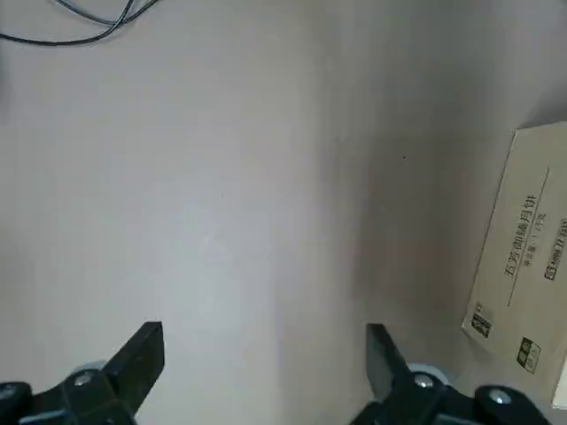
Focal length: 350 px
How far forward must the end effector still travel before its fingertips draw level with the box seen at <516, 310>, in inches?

Roughly 11.7 inches.

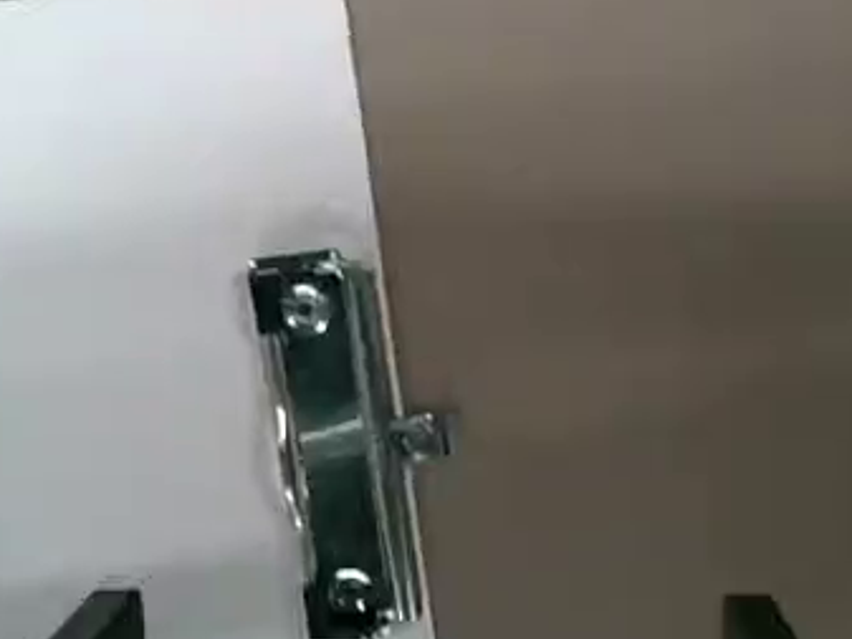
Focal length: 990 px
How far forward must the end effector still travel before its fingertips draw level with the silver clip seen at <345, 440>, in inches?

Roughly 3.0 inches.

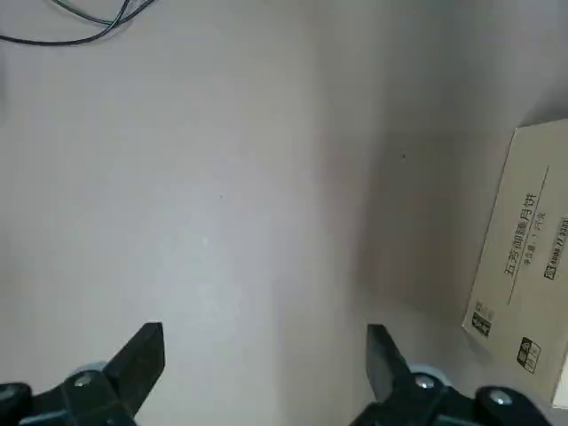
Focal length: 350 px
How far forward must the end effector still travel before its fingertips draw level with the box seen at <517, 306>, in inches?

Roughly 11.6 inches.

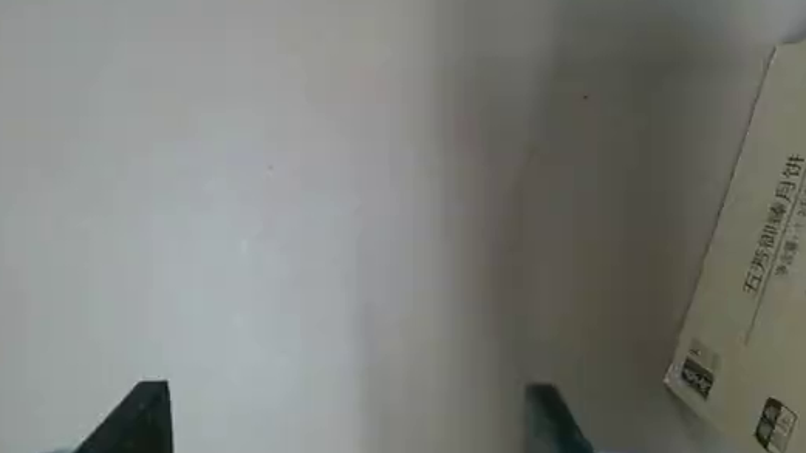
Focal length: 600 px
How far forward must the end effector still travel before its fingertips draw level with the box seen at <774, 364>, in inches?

Roughly 11.6 inches.

